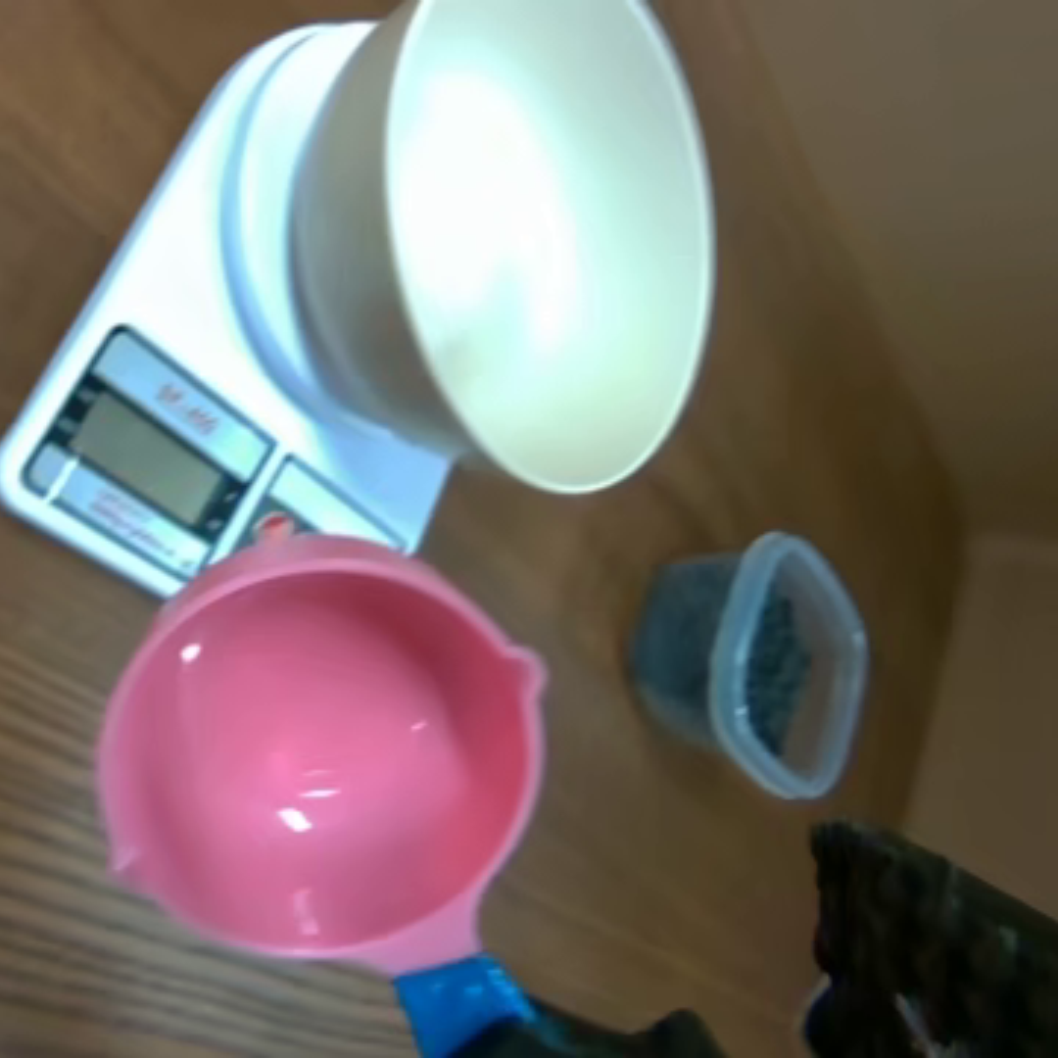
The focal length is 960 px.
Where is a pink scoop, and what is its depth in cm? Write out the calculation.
Position in the image: (318, 739)
Opposite edges: (123, 676), (522, 827)
Span in the image = √((522 − 123)² + (827 − 676)²) = 427 px
Actual span ≈ 7.5 cm
Distance from the camera = focal length × actual span / span in the image = 960 × 7.5 / 427 = 16.9 cm
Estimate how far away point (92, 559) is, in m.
0.299
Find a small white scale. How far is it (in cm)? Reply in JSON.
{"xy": [183, 445], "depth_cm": 29.6}
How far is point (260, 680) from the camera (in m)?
0.174
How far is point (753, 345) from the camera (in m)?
0.604
